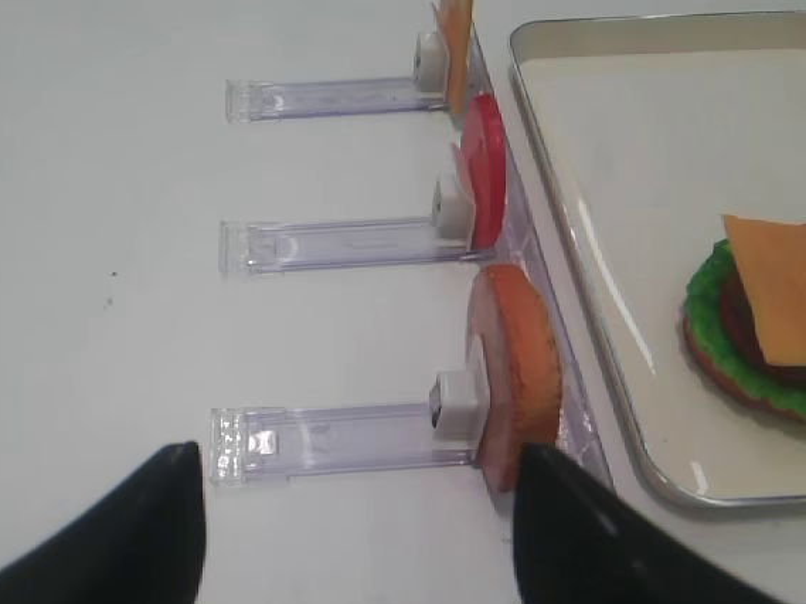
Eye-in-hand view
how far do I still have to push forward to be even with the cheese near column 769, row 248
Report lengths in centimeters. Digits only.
22.2

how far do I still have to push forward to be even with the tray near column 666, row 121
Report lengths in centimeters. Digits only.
38.2

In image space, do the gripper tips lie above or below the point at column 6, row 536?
above

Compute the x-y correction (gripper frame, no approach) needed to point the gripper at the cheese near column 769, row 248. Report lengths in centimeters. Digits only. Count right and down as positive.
[+20.2, +2.7]

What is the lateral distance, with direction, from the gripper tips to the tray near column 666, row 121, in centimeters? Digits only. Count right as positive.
+21.4

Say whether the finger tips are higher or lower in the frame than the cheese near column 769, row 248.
lower

